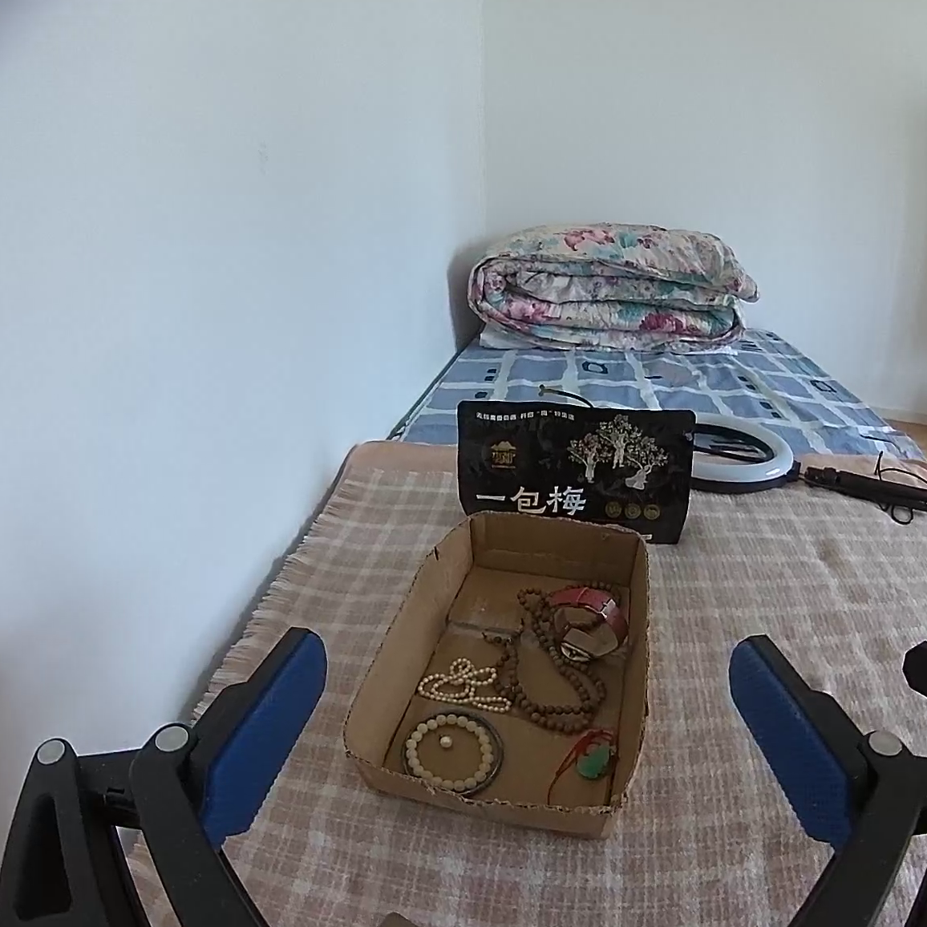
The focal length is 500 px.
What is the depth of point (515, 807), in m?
0.225
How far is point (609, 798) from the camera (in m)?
0.273
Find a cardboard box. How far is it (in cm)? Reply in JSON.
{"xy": [465, 584], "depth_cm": 45.4}
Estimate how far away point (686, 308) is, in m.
1.173
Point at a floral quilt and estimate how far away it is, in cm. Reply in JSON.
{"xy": [630, 288], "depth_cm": 114.9}
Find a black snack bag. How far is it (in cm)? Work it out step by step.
Position in the image: (532, 458)
Endpoints: (457, 462), (689, 477)
Size in pixels = √((689 − 457)² + (477 − 462)²) = 232 px
Actual size ≈ 23.5 cm
Depth = focal length × actual size ÷ size in pixels = 500 × 23.5 ÷ 232 = 50.6 cm
